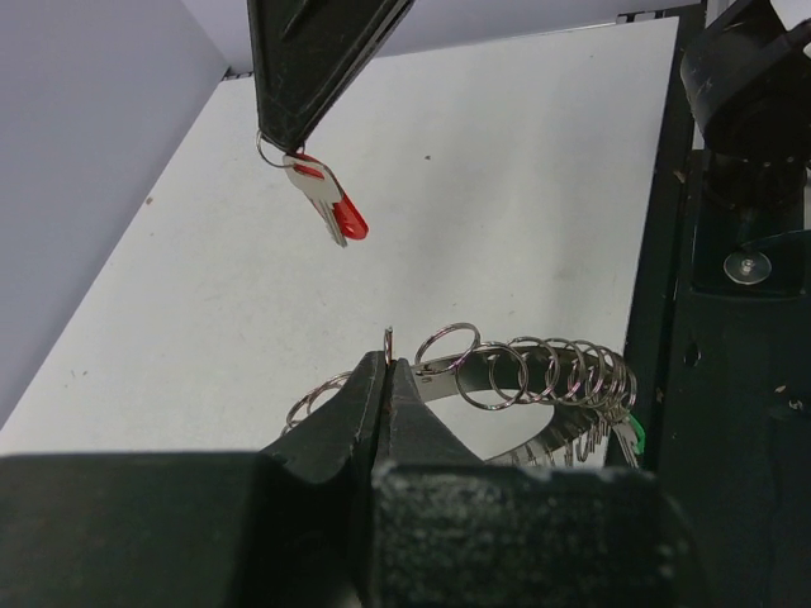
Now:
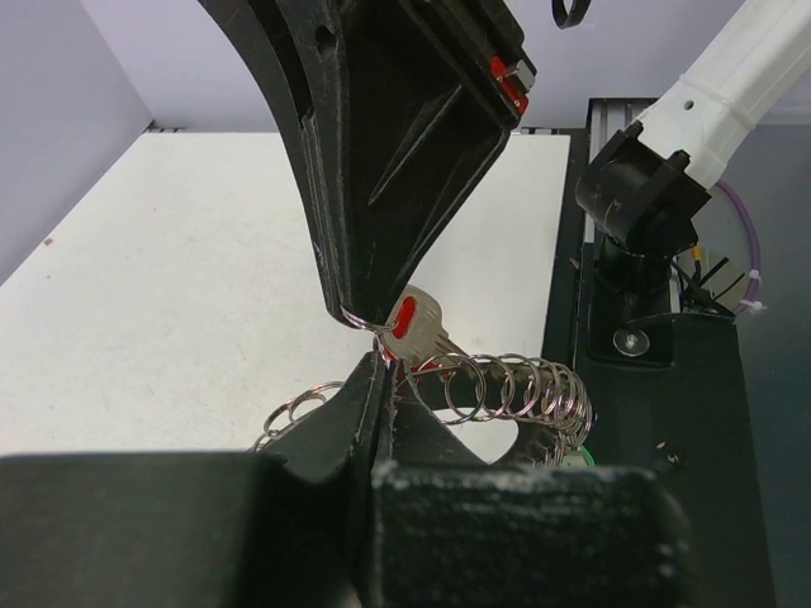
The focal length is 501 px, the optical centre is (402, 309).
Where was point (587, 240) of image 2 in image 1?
[696, 146]
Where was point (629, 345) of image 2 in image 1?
[744, 271]
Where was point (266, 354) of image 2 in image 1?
[344, 298]
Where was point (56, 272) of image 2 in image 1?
[157, 230]
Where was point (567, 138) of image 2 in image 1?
[674, 21]
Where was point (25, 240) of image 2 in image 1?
[130, 201]
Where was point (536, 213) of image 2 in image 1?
[633, 120]
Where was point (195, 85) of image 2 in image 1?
hidden
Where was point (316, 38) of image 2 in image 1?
moved
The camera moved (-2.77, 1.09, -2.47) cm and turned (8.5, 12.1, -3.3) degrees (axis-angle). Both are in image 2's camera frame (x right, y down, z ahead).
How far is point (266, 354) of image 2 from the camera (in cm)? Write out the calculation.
In image 1: (344, 298)
Lens distortion: small
Corrected for the turn = (344, 298) rotated by (-8.5, -12.1, 3.3) degrees = (230, 367)
Shift in x = 230 - 266 = -36 px
Pixels from centre = 230 - 402 = -172 px
Depth = (focal length × move right - pixels from centre × move ahead) / shift = (501 × (-2.77) - (-172) × (-2.47)) / (-36) = (-1387.77 - 424.84) / (-36) = -1812.61 / (-36) = 50.4 cm
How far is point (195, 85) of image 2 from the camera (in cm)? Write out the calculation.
In image 1: hidden, so can't triangulate
Depth ≈ 81.0 cm
